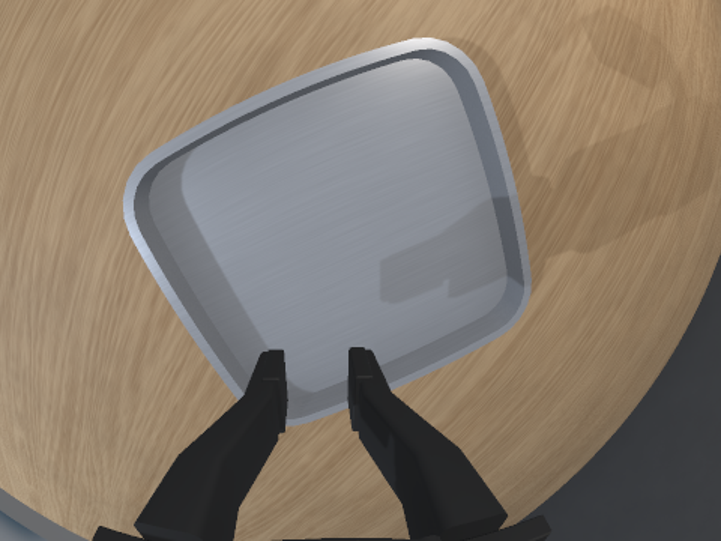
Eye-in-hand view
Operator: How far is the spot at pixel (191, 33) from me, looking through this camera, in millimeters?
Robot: The spot at pixel (191, 33) sits about 109 millimeters away.
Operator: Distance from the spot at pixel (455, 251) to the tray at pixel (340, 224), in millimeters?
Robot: Looks like 64 millimeters.
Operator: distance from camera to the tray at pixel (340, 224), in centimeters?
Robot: Roughly 15.3 centimeters.
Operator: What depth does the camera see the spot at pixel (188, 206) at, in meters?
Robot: I'd estimate 0.135 meters.
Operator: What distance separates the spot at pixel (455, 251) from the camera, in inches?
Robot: That's 6.7 inches.
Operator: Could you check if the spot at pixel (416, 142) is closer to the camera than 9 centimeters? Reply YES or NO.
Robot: NO
